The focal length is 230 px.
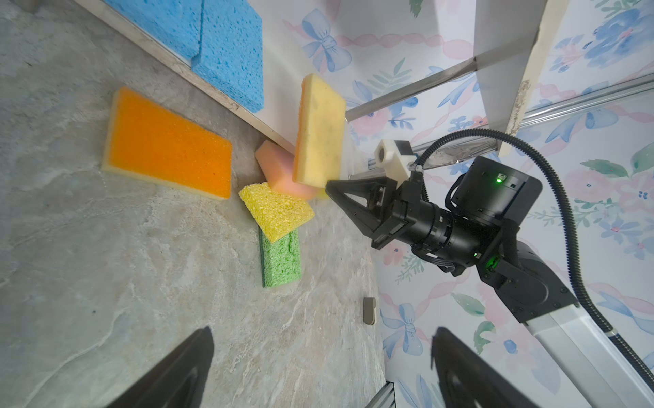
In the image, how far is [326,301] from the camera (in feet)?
1.526

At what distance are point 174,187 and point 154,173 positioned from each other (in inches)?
1.18

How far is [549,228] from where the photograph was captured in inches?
24.76

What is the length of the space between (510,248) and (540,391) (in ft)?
1.931

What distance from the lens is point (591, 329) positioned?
238mm

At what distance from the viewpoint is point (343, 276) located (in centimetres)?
55.2

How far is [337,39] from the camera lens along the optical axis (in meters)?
0.508

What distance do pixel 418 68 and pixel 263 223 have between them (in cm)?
55.0

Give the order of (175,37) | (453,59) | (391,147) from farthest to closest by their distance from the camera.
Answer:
(453,59) → (391,147) → (175,37)

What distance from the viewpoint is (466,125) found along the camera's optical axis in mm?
768

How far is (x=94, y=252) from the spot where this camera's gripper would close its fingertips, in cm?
20.0

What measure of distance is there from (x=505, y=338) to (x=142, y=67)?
909mm

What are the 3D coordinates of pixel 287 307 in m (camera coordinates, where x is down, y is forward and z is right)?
(0.145, 0.362, -0.055)

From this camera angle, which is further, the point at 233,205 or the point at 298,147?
the point at 233,205

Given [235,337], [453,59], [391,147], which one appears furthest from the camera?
[453,59]

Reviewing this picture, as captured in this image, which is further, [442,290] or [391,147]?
[442,290]

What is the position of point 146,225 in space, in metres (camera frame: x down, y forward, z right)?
(0.014, 0.215, -0.164)

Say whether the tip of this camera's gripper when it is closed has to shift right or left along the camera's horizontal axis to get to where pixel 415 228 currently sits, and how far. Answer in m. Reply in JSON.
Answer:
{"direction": "right", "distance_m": 0.114}

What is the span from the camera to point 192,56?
7.97 inches

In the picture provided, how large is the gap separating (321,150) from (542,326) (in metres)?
0.311

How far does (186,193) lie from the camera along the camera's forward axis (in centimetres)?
25.3

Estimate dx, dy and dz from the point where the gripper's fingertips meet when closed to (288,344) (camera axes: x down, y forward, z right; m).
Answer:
(0.143, 0.256, -0.050)

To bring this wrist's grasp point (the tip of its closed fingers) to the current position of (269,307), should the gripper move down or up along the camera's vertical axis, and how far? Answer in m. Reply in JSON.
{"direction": "down", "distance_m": 0.081}

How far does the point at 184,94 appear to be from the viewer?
0.269 m

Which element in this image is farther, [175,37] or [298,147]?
[298,147]

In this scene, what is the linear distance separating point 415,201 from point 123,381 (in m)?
0.306

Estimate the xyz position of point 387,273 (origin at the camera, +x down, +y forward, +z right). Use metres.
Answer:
(0.215, 0.826, 0.237)
